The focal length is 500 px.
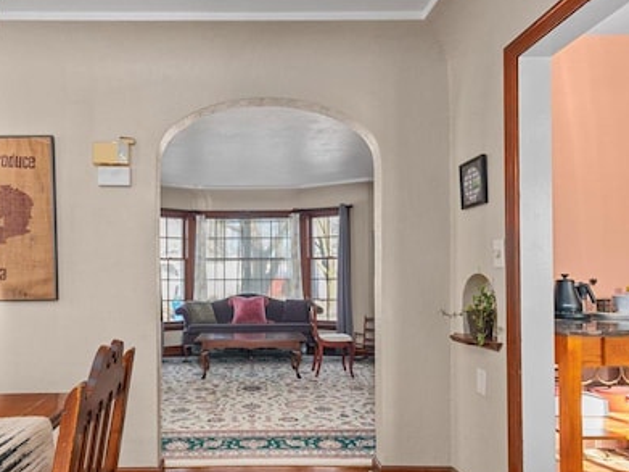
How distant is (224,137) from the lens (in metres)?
5.09

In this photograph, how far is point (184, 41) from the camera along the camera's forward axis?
2811 mm

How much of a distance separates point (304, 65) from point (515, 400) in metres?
2.03

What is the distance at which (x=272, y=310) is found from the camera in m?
7.43

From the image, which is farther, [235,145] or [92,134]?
[235,145]

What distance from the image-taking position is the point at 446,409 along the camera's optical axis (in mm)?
2896

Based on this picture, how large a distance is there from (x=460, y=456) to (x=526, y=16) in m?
2.14

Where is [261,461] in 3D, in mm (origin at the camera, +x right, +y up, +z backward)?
(-338, -1422, -3032)

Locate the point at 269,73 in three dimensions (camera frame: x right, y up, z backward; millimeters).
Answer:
(-272, 924, -2901)

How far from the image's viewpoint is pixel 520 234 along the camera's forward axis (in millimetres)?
2276

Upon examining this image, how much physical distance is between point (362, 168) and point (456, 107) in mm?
3940

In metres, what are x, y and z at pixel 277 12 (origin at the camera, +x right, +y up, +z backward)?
(-0.22, 1.20, -2.77)

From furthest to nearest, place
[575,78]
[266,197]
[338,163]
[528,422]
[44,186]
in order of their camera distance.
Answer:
[266,197] > [338,163] > [575,78] > [44,186] > [528,422]

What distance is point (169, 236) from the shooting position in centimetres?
748

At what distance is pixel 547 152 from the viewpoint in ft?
7.59

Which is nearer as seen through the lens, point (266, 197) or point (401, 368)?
point (401, 368)

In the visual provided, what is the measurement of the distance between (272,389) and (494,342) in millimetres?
3372

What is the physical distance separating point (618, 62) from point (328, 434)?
118 inches

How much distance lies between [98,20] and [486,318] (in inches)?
99.5

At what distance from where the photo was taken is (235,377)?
5867mm

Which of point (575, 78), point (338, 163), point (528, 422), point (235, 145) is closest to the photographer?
point (528, 422)

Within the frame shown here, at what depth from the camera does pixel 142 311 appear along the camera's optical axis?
8.82ft
